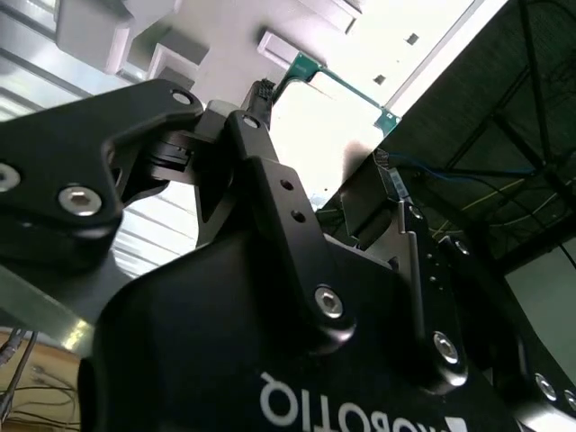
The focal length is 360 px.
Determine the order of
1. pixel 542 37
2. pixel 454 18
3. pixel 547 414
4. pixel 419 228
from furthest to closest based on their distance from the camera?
pixel 542 37
pixel 454 18
pixel 419 228
pixel 547 414

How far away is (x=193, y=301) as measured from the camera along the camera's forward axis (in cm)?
6.5

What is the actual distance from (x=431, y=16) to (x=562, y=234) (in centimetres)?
117.2

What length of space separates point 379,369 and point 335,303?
0.058ft

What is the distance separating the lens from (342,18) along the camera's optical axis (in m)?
0.267

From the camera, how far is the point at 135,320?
58 millimetres

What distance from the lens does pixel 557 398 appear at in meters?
0.088

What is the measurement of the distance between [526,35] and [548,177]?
40.6 centimetres

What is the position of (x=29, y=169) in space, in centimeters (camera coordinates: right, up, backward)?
(-4.6, 0.8, -6.3)

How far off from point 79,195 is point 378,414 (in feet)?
0.223

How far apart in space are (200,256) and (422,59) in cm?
29.9

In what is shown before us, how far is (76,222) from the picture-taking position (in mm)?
60

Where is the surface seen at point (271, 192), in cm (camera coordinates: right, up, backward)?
(-0.4, 0.5, -8.7)

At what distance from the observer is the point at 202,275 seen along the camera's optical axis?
0.230 ft

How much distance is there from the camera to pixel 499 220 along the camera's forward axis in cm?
149.6

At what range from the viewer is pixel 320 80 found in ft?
0.451

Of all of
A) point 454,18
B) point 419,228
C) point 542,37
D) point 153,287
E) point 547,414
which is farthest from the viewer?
point 542,37

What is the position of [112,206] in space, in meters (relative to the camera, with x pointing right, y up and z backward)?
(-0.032, 0.002, -0.066)

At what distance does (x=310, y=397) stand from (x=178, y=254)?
1.441 feet

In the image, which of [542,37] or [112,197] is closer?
[112,197]

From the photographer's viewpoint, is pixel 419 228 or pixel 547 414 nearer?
pixel 547 414

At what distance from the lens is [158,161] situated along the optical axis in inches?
4.30

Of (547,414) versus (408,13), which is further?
(408,13)
